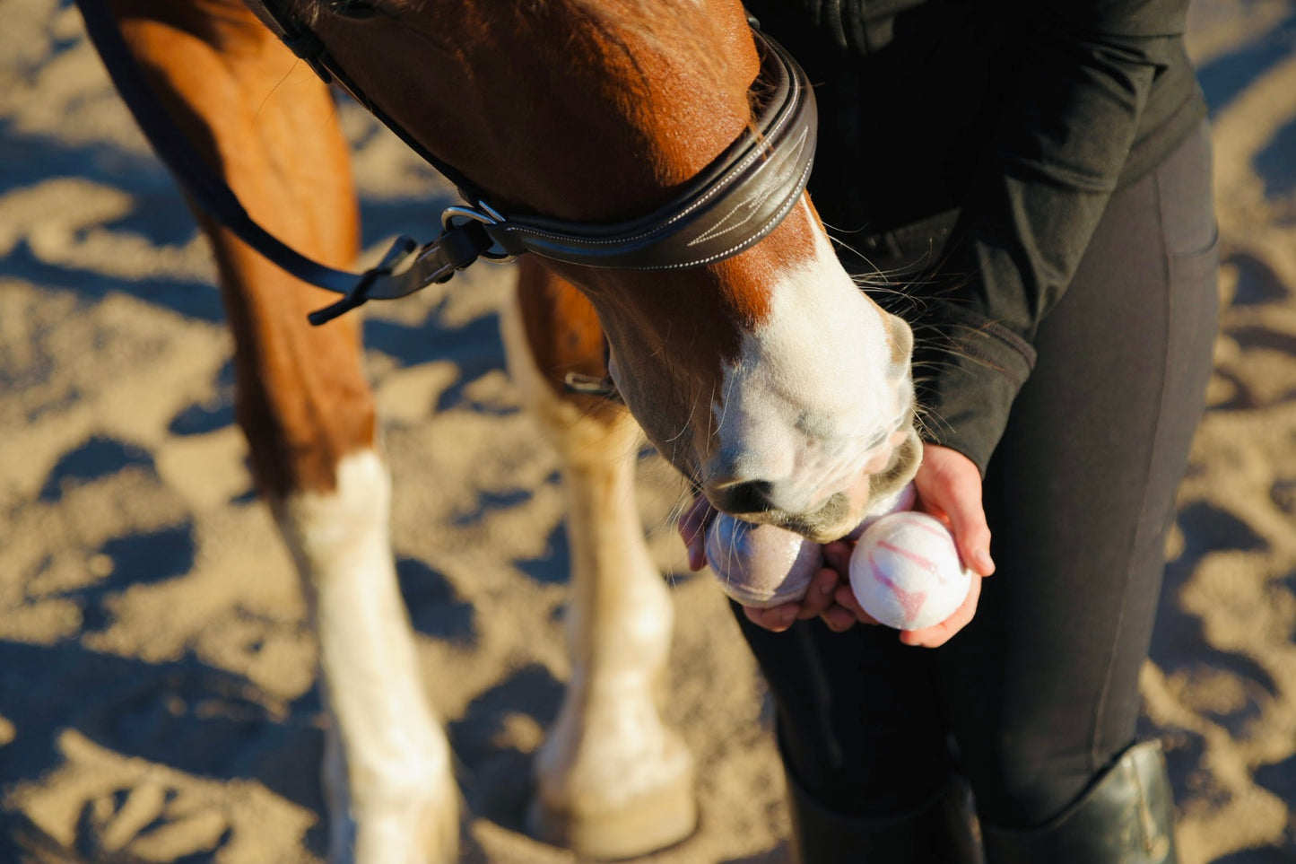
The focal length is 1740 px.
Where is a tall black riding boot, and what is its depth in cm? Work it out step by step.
Position in the image: (887, 833)
Endpoints: (794, 831), (975, 833)
Size in pixels = √((975 − 794)² + (833 − 831)²) = 181 px
Real size ≈ 13.0 cm
Distance = focal length × real size / size in pixels = 1740 × 13.0 / 181 = 125.0 cm
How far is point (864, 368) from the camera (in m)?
0.961
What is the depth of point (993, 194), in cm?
111.1
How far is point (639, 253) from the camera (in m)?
0.949
